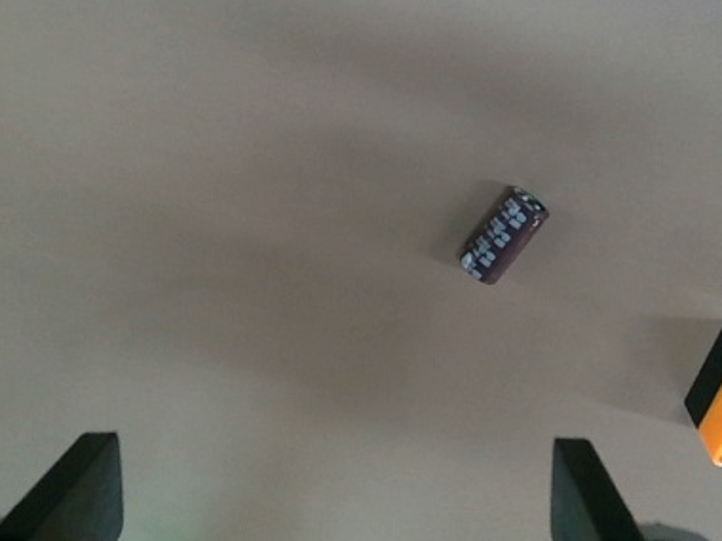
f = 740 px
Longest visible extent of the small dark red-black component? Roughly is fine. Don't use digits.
sixty-four millimetres

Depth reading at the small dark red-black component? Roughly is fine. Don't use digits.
four hundred seventy-four millimetres

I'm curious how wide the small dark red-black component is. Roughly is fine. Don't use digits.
thirty-one millimetres

